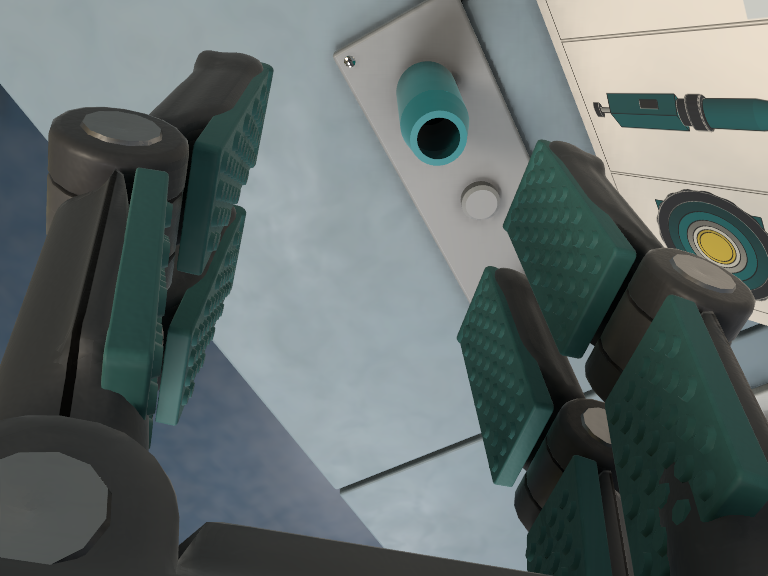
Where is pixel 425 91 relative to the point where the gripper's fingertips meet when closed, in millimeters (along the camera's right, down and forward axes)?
(20, -82, 178)

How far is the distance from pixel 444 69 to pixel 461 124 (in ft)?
0.22

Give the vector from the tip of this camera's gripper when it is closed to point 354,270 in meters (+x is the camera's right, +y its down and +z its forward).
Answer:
(-0.017, -0.005, 0.297)

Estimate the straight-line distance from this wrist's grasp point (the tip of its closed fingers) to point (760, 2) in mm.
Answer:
207

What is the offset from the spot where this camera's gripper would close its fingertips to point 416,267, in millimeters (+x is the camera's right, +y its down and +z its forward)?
(22, -6, 297)

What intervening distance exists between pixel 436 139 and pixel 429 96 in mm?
35

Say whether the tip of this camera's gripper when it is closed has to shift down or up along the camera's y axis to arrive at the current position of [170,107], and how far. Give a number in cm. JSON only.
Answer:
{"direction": "up", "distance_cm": 1.9}

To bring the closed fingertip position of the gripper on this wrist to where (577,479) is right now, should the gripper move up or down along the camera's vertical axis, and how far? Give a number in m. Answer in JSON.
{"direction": "down", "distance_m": 0.034}

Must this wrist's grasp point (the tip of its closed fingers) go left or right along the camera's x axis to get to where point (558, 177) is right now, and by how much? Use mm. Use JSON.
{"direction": "right", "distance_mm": 33}

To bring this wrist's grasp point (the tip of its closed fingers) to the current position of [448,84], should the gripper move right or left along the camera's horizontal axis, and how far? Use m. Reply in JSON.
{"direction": "right", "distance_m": 0.032}

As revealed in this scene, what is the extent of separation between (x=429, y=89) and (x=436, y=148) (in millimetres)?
29

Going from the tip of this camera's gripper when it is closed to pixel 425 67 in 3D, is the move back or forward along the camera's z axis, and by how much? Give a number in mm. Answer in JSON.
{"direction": "forward", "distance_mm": 213}

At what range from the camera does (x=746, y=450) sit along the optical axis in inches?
2.48

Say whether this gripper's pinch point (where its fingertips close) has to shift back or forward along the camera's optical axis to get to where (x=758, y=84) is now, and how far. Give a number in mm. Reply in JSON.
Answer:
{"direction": "forward", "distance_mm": 141}

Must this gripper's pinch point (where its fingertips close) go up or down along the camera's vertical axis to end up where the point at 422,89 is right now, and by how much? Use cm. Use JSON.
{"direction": "up", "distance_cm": 8.4}

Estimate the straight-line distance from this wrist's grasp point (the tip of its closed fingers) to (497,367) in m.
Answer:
0.03

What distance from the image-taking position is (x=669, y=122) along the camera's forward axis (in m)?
0.32

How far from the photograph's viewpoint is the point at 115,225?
0.07m

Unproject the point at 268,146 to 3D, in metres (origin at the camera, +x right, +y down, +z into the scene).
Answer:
(-0.065, -0.080, 0.383)

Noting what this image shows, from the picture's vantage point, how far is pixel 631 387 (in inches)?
3.52
